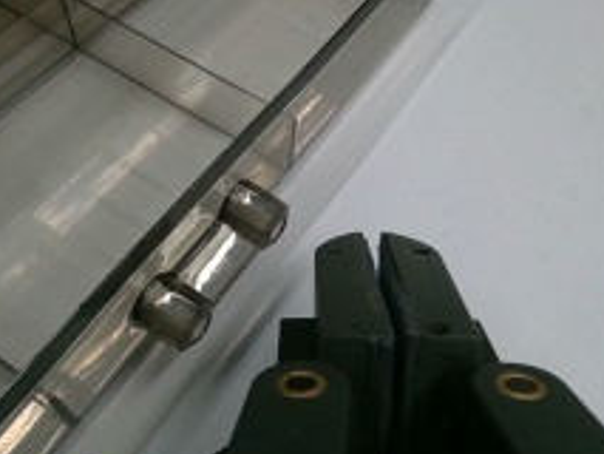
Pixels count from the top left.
**Question:** Figure out whether point (432, 123) or point (21, 427) is nearer the camera.
A: point (21, 427)
B: point (432, 123)
**Answer:** A

**Question:** Which is at a greater distance from the camera, point (480, 100) or the smoky compartment box at (1, 174)?
A: point (480, 100)
B: the smoky compartment box at (1, 174)
**Answer:** A

**Question:** From this vantage point, how far off is point (560, 95)?
A: 11.8 centimetres
B: 8.4 centimetres
C: 16.8 centimetres
**Answer:** C

**Question:** how far away is point (21, 392) from the camera in this shot
A: 8.5 centimetres
B: 1.6 centimetres
C: 2.8 centimetres
D: 4.8 centimetres
**Answer:** A

**Question:** Please tell me the depth of point (415, 205) as seen from the camera.
A: 29.8 centimetres
B: 124.7 centimetres
C: 14.6 centimetres
D: 61.0 centimetres
**Answer:** C

**Question:** Estimate the distance that separates the smoky compartment box at (1, 174) and point (560, 95).
A: 31.5 centimetres
B: 14.4 centimetres
**Answer:** B

**Question:** In this picture, how far from the camera is point (477, 421)?
A: 3.9 centimetres
B: 6.7 centimetres
C: 11.3 centimetres
D: 2.3 centimetres
**Answer:** B

**Question:** How far does point (415, 205) sit from point (432, 123) in cm?
**Answer:** 2.7 centimetres

